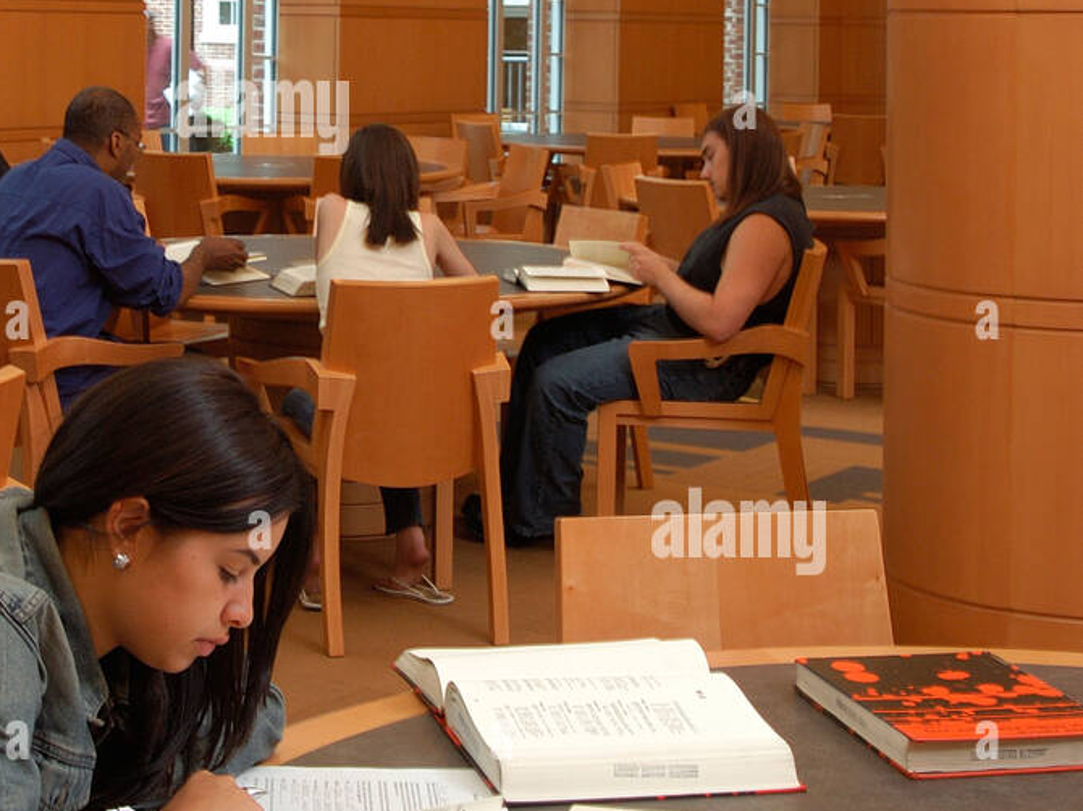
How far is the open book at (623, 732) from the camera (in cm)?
194.2
